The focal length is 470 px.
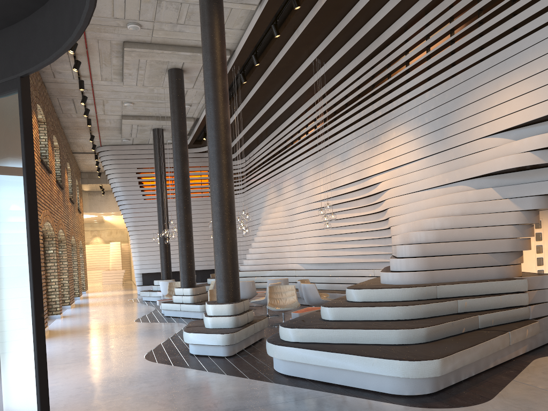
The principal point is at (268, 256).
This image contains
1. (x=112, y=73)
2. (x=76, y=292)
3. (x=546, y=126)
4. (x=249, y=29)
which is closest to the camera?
(x=546, y=126)

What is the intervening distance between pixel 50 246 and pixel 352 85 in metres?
8.78

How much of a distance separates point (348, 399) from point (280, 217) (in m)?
10.6

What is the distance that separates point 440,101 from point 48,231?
9.99 meters

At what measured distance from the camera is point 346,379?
191 inches

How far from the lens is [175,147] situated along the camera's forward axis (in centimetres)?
1137

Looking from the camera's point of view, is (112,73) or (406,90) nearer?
(406,90)

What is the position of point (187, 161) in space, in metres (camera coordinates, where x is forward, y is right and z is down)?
(11.46, -1.98, -2.30)

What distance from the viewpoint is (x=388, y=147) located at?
29.3 ft

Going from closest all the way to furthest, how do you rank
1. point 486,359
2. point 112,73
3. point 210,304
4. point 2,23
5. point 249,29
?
point 2,23
point 486,359
point 210,304
point 249,29
point 112,73

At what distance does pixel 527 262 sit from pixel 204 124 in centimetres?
1126

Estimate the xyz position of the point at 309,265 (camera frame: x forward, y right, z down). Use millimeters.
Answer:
(13198, 1149, 241)

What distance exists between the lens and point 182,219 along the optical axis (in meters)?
11.4

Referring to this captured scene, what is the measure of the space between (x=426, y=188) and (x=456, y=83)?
65.6 inches

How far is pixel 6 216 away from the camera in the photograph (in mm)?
2650

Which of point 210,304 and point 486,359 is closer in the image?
point 486,359

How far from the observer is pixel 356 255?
11450 millimetres

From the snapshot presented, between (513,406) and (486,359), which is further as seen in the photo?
(486,359)

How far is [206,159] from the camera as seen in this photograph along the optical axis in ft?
64.8

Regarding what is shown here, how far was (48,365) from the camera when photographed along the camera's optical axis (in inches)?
266

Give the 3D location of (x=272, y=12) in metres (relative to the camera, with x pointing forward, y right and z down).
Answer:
(8.86, 0.08, -4.59)

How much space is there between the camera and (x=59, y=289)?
12875 millimetres

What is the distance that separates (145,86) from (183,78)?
1.54 meters
